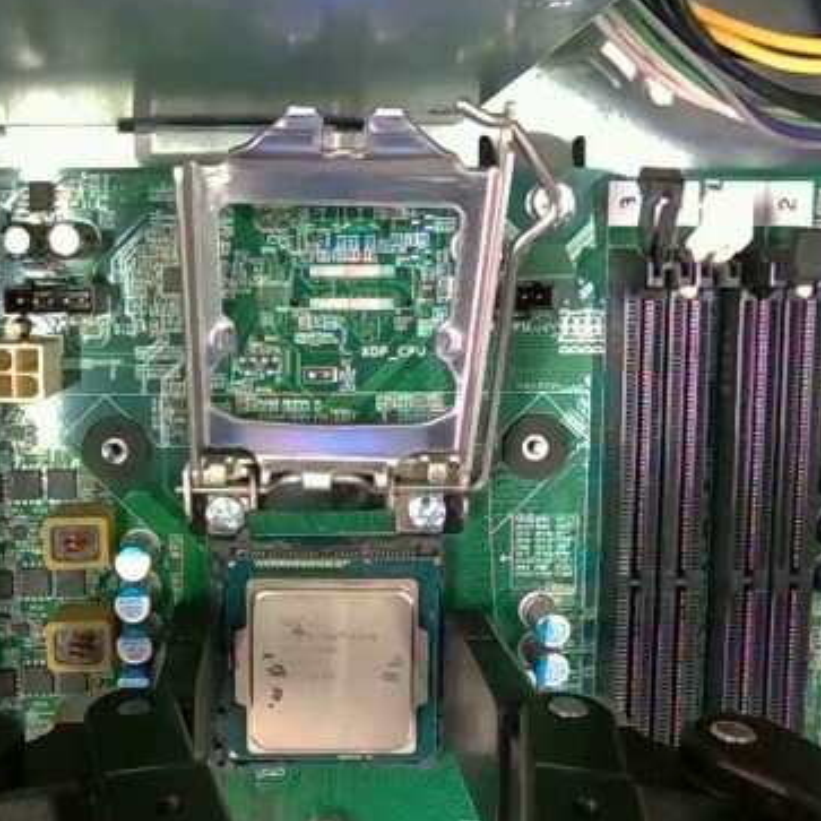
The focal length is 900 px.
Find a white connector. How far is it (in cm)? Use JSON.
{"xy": [23, 369], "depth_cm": 14.8}
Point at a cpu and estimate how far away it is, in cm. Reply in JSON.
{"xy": [335, 666], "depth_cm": 15.7}
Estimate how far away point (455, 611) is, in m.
0.159
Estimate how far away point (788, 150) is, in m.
0.156
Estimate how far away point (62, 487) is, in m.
0.160
